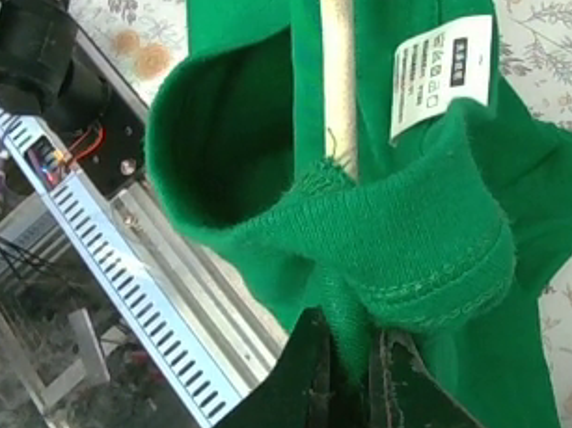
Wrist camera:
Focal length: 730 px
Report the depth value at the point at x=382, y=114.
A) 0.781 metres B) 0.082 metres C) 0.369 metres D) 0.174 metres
D
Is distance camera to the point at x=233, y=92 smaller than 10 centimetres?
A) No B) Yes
A
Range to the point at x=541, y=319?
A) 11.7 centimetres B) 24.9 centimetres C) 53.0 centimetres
C
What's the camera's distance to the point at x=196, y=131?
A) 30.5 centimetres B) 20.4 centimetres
B
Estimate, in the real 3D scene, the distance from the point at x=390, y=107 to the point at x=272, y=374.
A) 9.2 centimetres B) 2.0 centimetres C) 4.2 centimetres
A
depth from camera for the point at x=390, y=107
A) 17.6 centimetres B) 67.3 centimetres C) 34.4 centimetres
A
